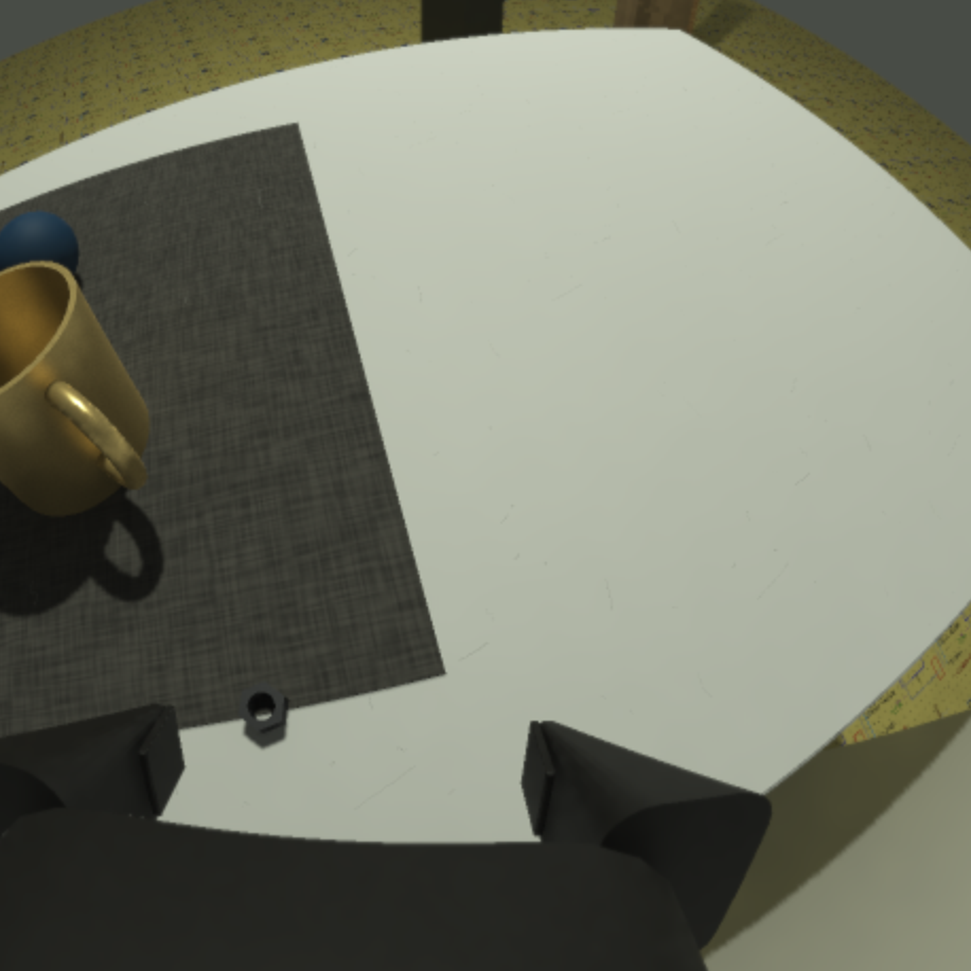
Input: How far do the fingertips need to slide left or right to match up with the ball?
Output: 19.7 centimetres to the left
Input: Which side would I find the nut on relative to my fingers, left or right?
Output: left
Input: Please report the left/right offset of the mug from the gripper.
Output: 12.8 centimetres to the left
Input: What's the depth of the mug in this frame?
Output: 19.5 centimetres
Input: Can you tell how far the spot at pixel 533,437 is from the camera?
Output: 26.8 centimetres
